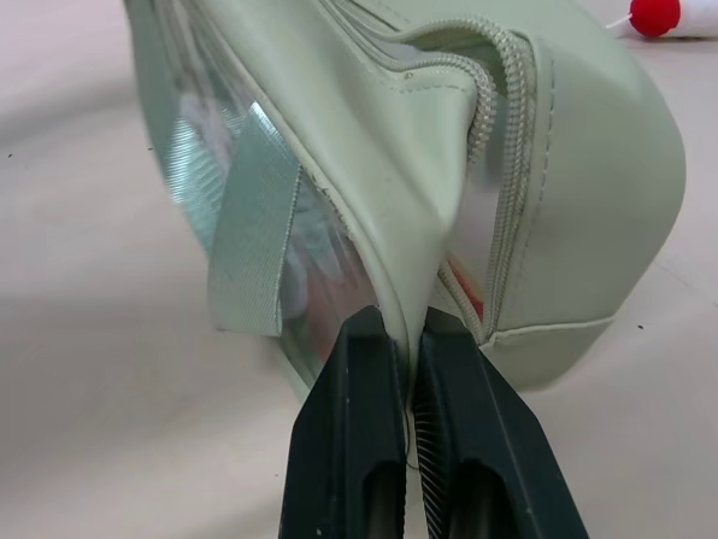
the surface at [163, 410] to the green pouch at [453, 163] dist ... 163mm.
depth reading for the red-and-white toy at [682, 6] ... 418mm.
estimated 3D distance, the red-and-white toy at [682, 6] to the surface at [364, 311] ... 495mm.
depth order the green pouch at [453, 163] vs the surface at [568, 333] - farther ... The surface at [568, 333].
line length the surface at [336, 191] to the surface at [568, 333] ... 82mm.
